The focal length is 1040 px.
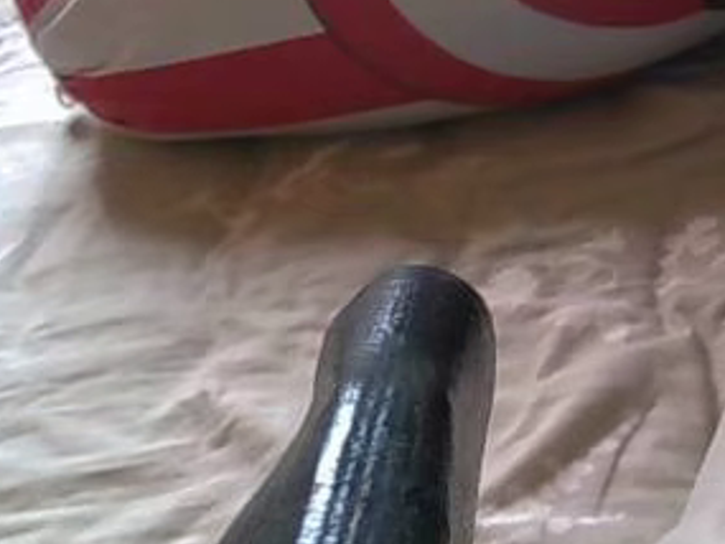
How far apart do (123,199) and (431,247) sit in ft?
0.88

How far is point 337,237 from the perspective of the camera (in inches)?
27.92

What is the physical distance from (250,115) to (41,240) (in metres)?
0.18

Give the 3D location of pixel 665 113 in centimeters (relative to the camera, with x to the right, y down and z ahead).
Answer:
(21.5, -11.3, 70.2)

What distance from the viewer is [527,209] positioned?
677 millimetres

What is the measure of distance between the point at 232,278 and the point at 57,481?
17.5cm

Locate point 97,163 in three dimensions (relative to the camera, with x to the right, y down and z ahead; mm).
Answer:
(-207, -87, 870)

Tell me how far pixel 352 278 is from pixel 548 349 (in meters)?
0.15

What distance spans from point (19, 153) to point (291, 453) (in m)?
0.89

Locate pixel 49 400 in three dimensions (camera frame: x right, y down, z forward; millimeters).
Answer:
(-184, 77, 653)

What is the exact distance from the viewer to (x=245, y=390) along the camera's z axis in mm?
614

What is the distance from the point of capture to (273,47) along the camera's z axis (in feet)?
2.38

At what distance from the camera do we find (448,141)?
2.484 feet

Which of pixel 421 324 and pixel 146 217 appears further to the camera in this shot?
pixel 146 217

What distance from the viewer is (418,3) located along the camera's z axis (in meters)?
0.68

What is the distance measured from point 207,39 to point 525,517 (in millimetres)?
420

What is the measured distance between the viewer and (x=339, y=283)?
669mm

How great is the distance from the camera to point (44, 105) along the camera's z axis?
3.197ft

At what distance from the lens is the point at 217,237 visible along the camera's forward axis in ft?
2.44
